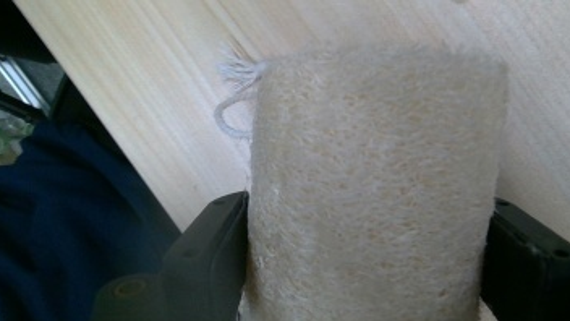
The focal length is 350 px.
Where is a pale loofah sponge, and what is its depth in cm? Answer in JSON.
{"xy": [379, 122], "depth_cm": 6.4}
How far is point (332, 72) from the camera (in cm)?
6.4
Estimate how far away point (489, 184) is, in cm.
7.3
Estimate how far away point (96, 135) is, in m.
0.27
